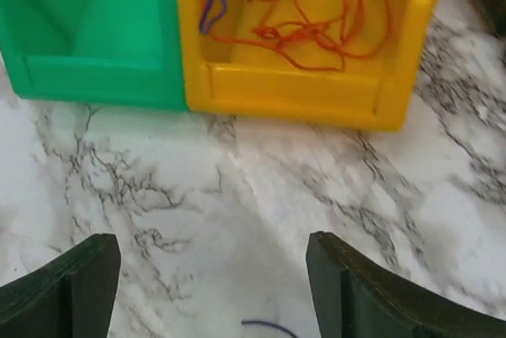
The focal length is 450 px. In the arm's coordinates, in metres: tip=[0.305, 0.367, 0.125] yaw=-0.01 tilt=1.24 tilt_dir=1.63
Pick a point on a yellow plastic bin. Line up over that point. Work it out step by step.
Yellow plastic bin: pixel (238, 79)
Going straight down, the gripper lands at: (257, 287)
Offset right in the picture ≈ 0.000 m
Offset up in the picture ≈ 0.105 m
Picture right, in the arm's axes = (cos(yaw), sin(yaw)) = (cos(-0.01), sin(-0.01)) = (1.000, -0.010)
Picture up, in the arm's axes = (-sin(yaw), cos(yaw)) = (0.010, 1.000)
Move = offset right * picture right + offset up * picture up = 0.000 * (1.000, -0.010) + 0.105 * (0.010, 1.000) = (0.001, 0.105) m
Target = tip + move = (0.305, 0.367) + (0.001, 0.105) = (0.306, 0.472) m
Distance to move = sqrt(0.001^2 + 0.105^2) = 0.105 m
Already lined up (within 0.02 m)? 0.105 >= 0.02, so no
